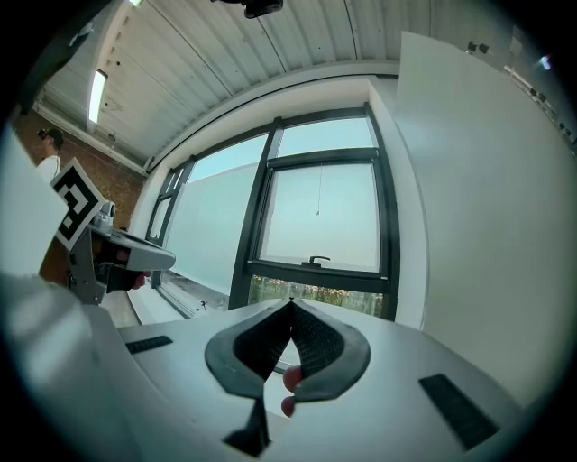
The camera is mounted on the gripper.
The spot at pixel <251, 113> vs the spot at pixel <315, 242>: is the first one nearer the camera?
No
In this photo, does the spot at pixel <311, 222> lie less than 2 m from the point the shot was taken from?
Yes
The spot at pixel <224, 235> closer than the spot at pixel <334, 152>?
No
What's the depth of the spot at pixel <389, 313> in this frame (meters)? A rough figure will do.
0.51 m
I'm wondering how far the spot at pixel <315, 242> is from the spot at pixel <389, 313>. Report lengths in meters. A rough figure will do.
0.57 m
